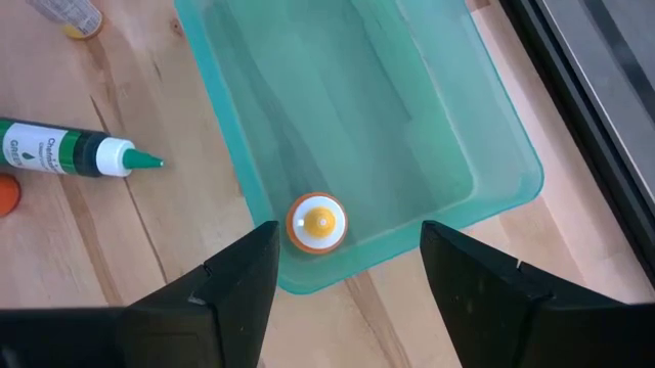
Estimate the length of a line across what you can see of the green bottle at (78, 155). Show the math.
True size ~ 3.1 cm
Edges: (76, 174), (83, 130)
Apparent size = sqrt((83 - 76)**2 + (174 - 130)**2) = 45 px
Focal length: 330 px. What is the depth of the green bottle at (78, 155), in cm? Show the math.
Distance from the camera = focal length * true size / apparent size = 330 * 3.1 / 45 = 22.7 cm
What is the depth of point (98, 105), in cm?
26.2
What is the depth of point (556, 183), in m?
0.283
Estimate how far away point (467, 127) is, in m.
0.283
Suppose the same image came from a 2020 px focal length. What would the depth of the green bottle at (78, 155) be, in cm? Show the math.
Distance from the camera = focal length * true size / apparent size = 2020 * 3.1 / 45 = 139.2 cm
